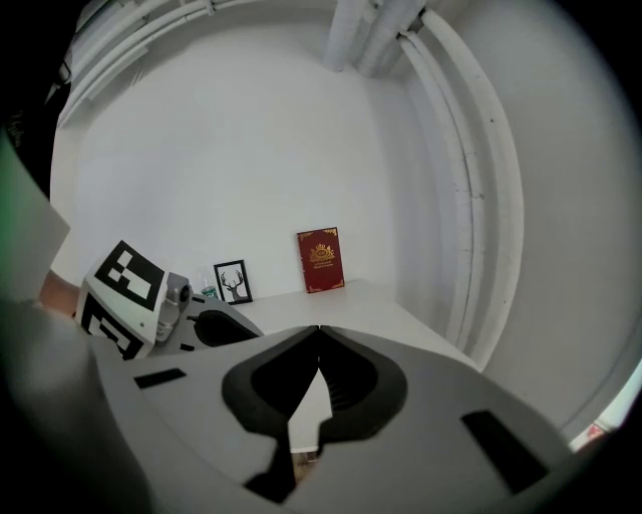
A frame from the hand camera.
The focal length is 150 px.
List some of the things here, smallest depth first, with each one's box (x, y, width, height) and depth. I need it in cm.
clear glass bottle: [197, 266, 22, 33], 53.2 cm
dark red book: [297, 227, 47, 66], 66.2 cm

